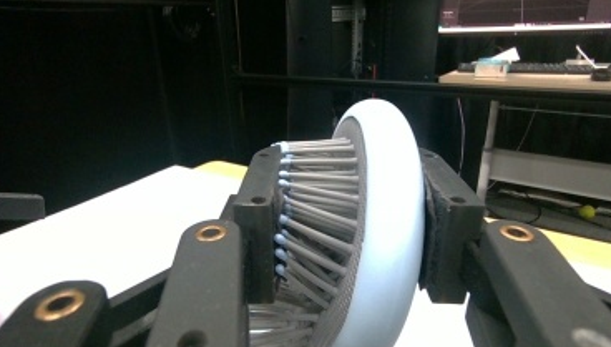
> Depth of the hairbrush seen at (382,216) from the viewer (cm)?
8
> How far does the camera sit from the spot at (238,268) (cm)?
6
> The spot at (462,216) and the spot at (48,113): which of them is farther from the lens?
spot at (48,113)
> For this image, is the camera closer to the spot at (382,141) or not, when compared with the spot at (550,306)?
no
> How far does the spot at (550,306) sit from the hairbrush seen at (382,216) (cm)?
3
> How far away from the viewer does the spot at (78,103) sit (cm)?
120
> what is distance of the spot at (135,110) to the camera
(Unit: cm)
137
